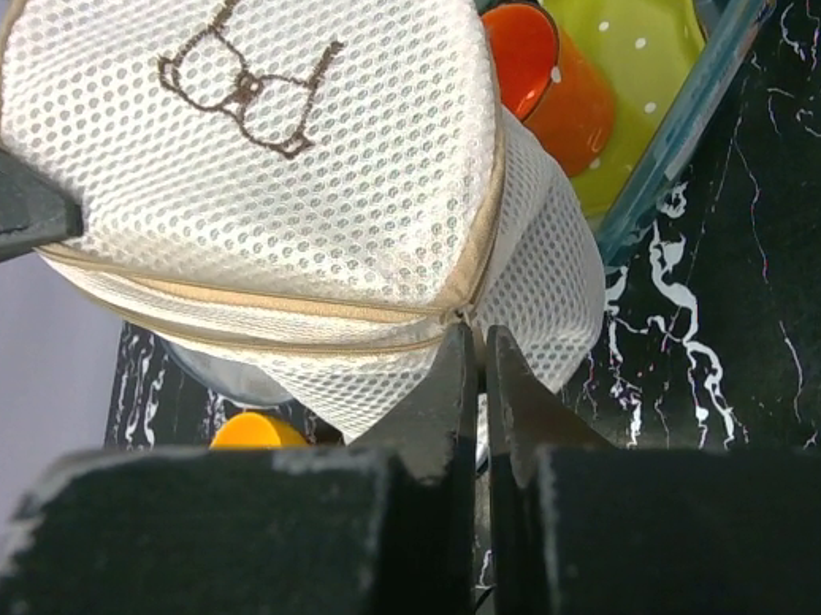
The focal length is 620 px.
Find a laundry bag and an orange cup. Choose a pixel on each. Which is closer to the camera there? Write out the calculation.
Laundry bag: pixel (241, 62), depth ~ 18.6 cm
Orange cup: pixel (555, 91), depth ~ 34.0 cm
Compare the depths: 18.6 < 34.0
Closer to the camera: laundry bag
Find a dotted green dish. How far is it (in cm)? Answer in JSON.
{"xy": [630, 16], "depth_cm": 41.8}
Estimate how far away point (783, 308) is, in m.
0.340
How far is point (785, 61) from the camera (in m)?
0.372
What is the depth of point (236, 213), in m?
0.175
